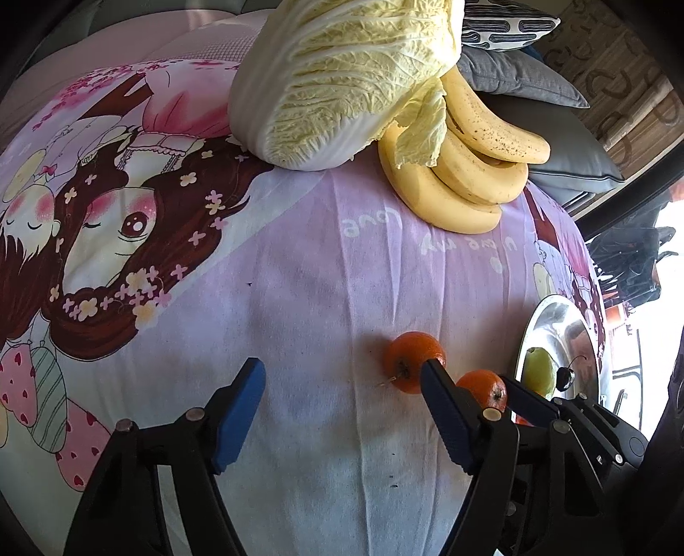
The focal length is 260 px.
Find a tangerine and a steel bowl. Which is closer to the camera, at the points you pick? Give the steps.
Tangerine: pixel (405, 356), depth: about 14.0 cm
Steel bowl: pixel (556, 327), depth: about 22.6 cm
Comparison: 14.0 < 22.6
Closer: tangerine
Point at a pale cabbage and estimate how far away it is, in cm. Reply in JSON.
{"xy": [328, 72], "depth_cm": 9.1}
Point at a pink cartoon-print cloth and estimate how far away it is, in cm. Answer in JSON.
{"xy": [169, 265], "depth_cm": 13.1}
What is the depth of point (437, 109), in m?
0.107
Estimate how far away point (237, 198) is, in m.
0.159
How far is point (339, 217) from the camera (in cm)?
17.6
